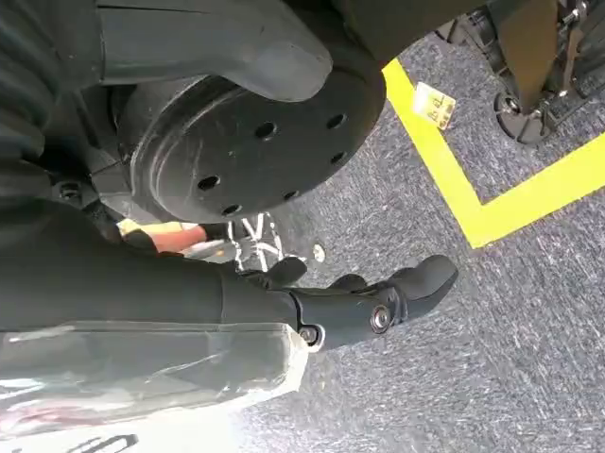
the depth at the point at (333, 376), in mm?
It's about 1210 mm away.

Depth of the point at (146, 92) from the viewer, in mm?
141 mm from the camera.

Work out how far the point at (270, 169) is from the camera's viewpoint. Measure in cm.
18 cm from the camera.

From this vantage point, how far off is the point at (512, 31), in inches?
It's 11 in away.

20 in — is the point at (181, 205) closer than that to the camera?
Yes.

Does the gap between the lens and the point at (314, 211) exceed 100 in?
No.

